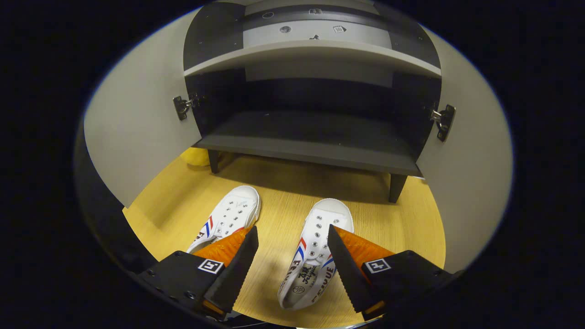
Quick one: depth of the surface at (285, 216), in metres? Looks like 0.26m.
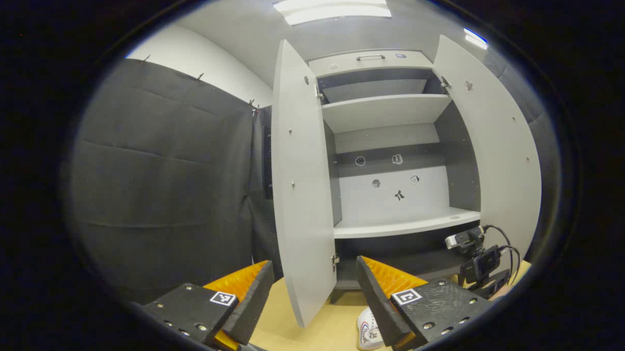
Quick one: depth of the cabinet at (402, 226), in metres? Looks like 0.39m.
